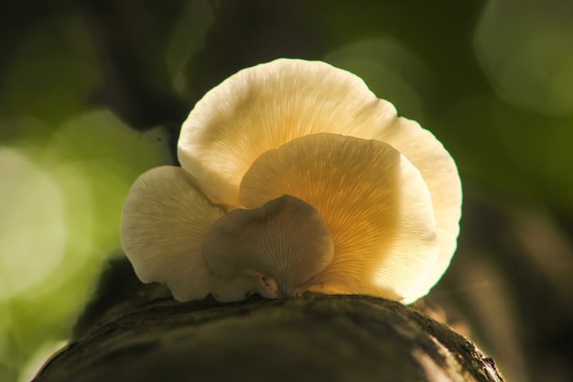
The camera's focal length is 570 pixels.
the fan-shaped mushroom cap @ 304,114 real-world length (metres) ... 0.083
the oyster mushroom real-world length (metres) ... 0.101
depth to the oyster mushroom (metres) ... 0.169
3D dist the oyster mushroom @ 297,193 to the fan-shaped mushroom cap @ 304,114 (metres) ... 0.025
the fan-shaped mushroom cap @ 304,114 camera depth (metres) ... 0.174
